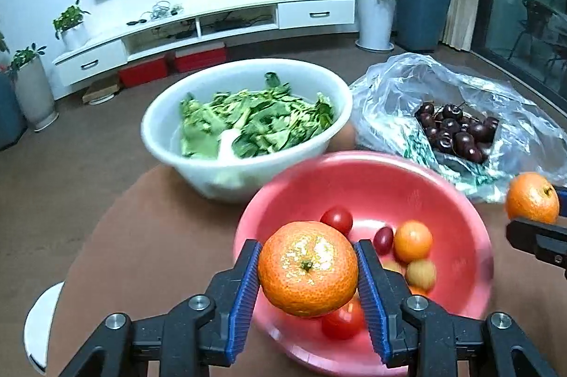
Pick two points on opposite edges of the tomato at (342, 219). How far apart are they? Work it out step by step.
Real size ~ 2.6 cm
Endpoints: (326, 211), (352, 225)
Size in pixels = sqrt((352 - 326)**2 + (225 - 211)**2) = 30 px
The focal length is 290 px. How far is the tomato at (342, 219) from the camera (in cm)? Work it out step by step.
Distance = focal length * real size / size in pixels = 290 * 2.6 / 30 = 25.1 cm
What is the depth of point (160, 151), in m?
0.23
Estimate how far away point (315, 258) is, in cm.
10.1
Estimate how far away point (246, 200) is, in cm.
28.9
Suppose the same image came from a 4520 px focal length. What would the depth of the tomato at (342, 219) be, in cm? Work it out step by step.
Distance = focal length * real size / size in pixels = 4520 * 2.6 / 30 = 391.7 cm
